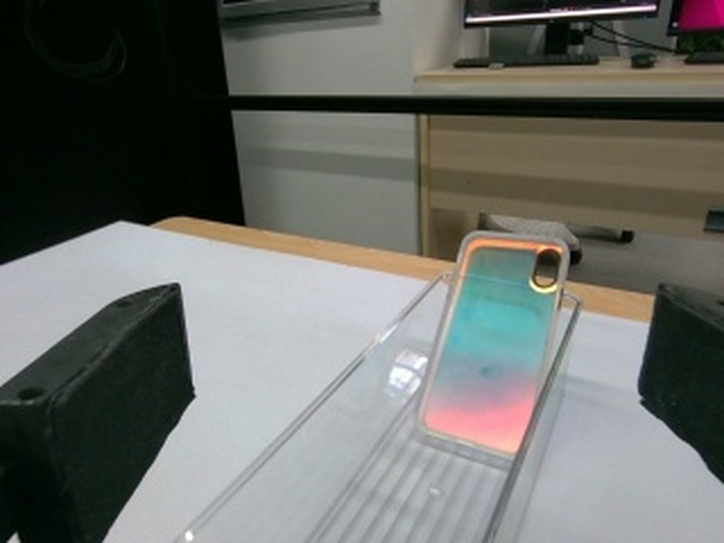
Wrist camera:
distance camera the point at (487, 372)
315 millimeters
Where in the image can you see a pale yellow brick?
I can't spot any pale yellow brick.
Estimate, in the real 3D scene, the distance from the point at (618, 109) to the tray at (345, 451).
984 millimeters
